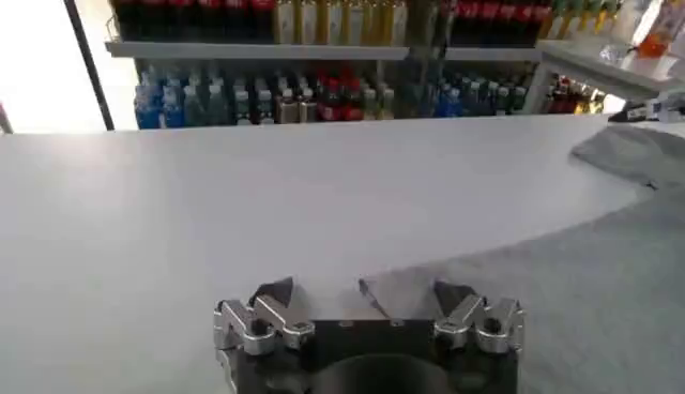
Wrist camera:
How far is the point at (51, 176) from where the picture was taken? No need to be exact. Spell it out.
Twelve inches
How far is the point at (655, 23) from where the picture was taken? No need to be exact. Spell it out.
Thirty-nine inches
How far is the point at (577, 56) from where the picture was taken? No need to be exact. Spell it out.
Thirty-nine inches
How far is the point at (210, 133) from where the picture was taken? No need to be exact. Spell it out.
Sixteen inches
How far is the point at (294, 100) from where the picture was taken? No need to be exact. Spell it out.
Forty-seven inches
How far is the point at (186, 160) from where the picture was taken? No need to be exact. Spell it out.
Fourteen inches
